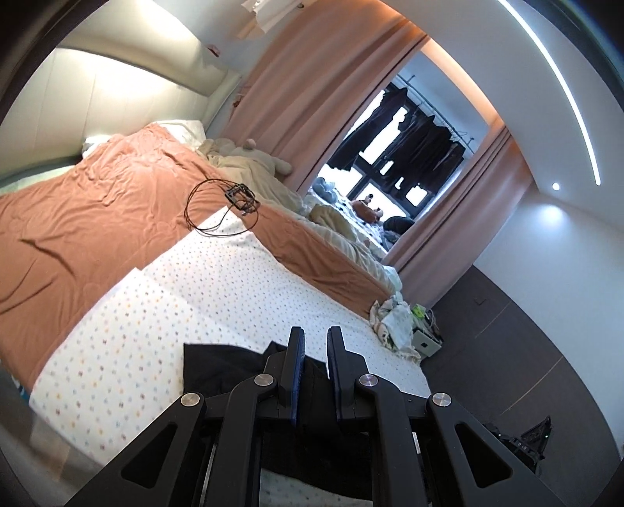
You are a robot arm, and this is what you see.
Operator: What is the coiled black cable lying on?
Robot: The bed
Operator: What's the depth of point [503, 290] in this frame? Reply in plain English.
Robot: About 1.57 metres from the camera.
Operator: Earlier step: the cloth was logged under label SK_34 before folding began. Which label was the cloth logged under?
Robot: SK_34
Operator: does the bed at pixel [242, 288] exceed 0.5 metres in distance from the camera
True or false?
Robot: true
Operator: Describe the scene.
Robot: A tilted, wide-angle view shows a bedroom with a large bed, a pale padded headboard and pink curtains. Dark clothes hang near a window in the background. A black gripper is in front, over dark cloth and a white patterned sheet.
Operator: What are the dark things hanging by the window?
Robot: They are dark clothes hung up on a rail.
